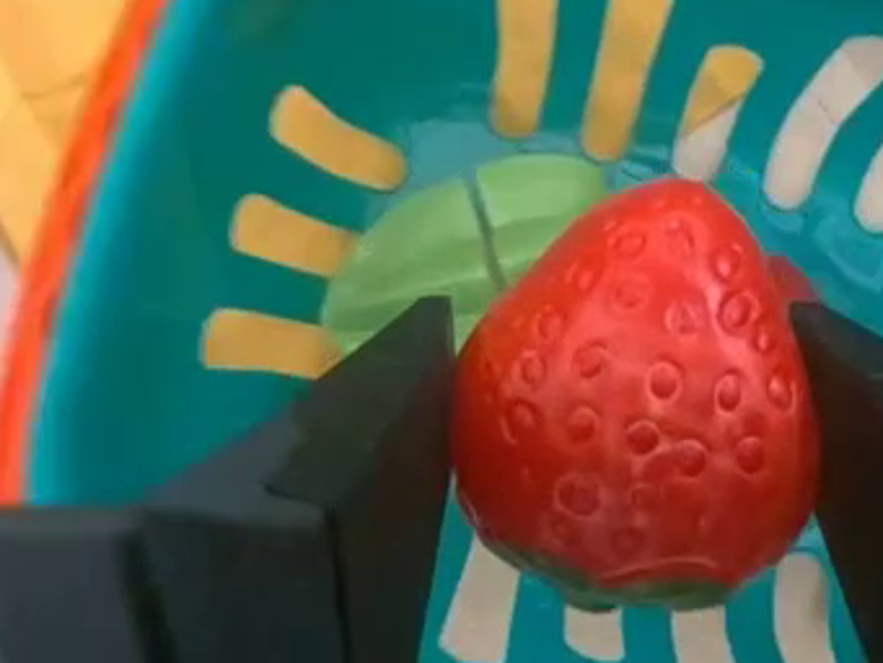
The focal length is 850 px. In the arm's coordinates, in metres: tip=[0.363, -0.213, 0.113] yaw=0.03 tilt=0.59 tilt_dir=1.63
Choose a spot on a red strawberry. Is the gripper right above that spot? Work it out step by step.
Red strawberry: pixel (638, 397)
Where the gripper would land: (615, 368)
Error right in the image ≈ 0.001 m
Error up in the image ≈ -0.005 m
Image right, in the arm's axes = (cos(yaw), sin(yaw)) = (cos(0.03), sin(0.03)) = (1.000, 0.030)
Image up, in the arm's axes = (-sin(yaw), cos(yaw)) = (-0.030, 1.000)
Move = error right · image right + error up · image up = 0.001 · (1.000, 0.030) + (-0.005) · (-0.030, 1.000) = (0.001, -0.005) m
Goal = tip + move = (0.363, -0.213) + (0.001, -0.005) = (0.364, -0.218) m
Distance to move = √(0.001² + (-0.005)²) = 0.005 m
Lined up (within 0.02 m)? 0.005 < 0.02, so yes
